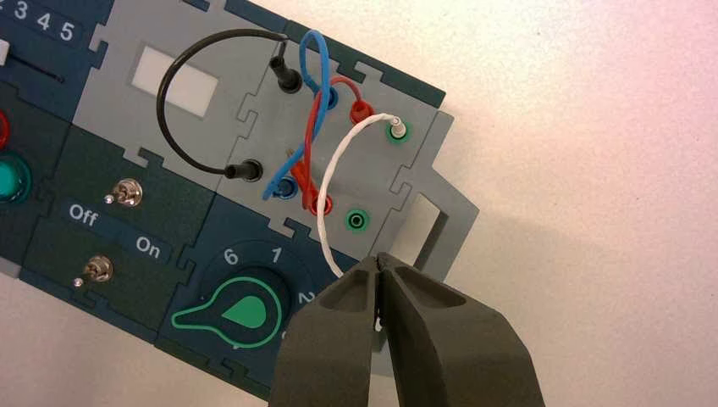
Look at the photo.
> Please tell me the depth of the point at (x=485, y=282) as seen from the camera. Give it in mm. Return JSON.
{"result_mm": 218}
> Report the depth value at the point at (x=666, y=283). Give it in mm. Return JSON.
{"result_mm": 210}
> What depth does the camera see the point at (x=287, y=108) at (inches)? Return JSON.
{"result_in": 8.1}
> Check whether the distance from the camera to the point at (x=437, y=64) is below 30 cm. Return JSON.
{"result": true}
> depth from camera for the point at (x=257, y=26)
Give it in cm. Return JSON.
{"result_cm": 20.1}
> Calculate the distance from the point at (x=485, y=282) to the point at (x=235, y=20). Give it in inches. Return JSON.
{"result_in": 8.3}
